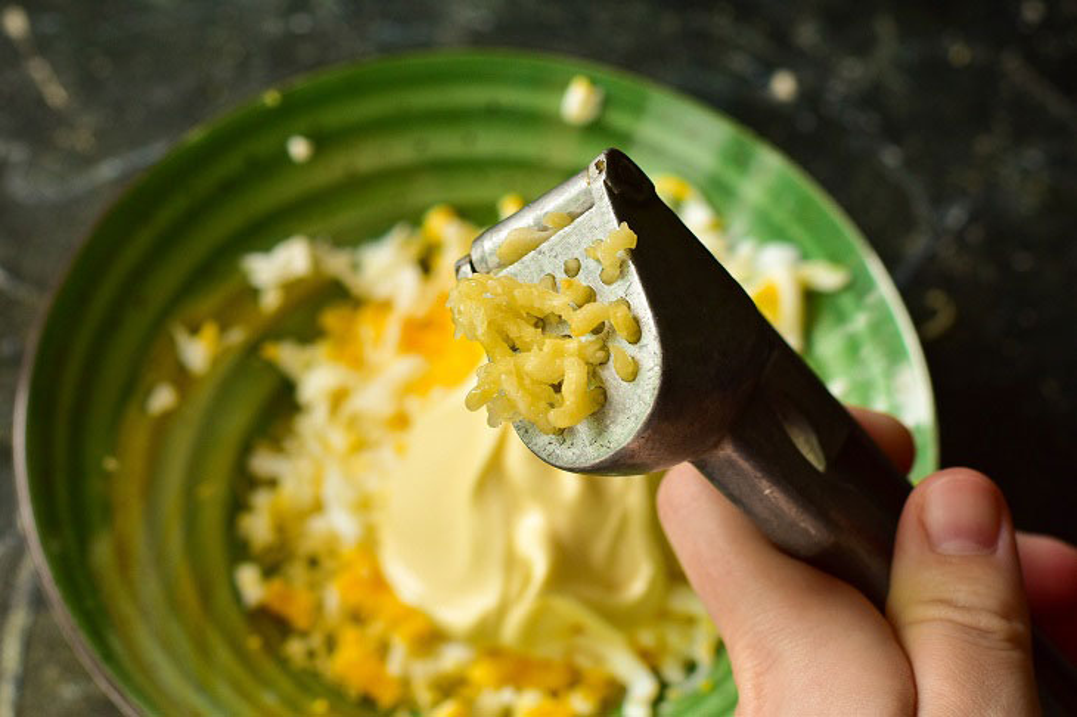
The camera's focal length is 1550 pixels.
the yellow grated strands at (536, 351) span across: 2.7cm
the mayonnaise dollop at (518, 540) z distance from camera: 36.2cm
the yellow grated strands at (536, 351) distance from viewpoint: 25.7cm
